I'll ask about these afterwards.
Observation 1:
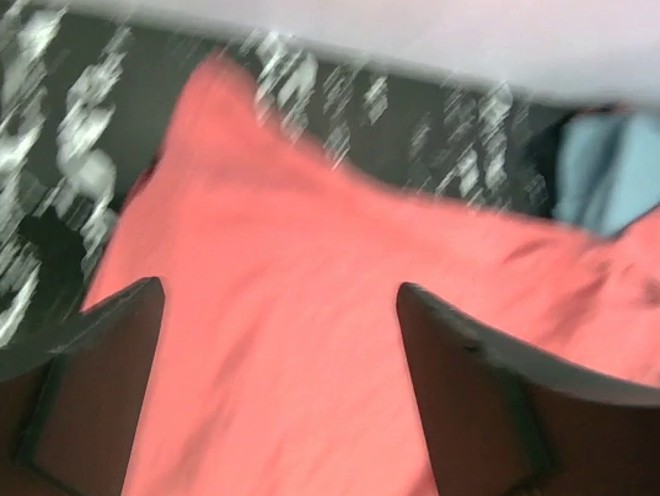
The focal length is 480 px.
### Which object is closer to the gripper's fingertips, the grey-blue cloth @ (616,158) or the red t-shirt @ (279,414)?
The red t-shirt

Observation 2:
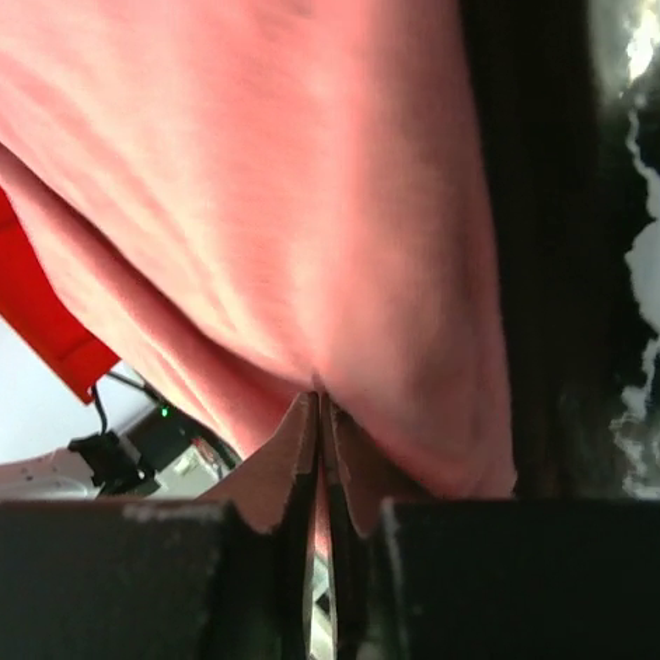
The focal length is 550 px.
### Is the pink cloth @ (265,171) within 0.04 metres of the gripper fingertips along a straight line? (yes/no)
No

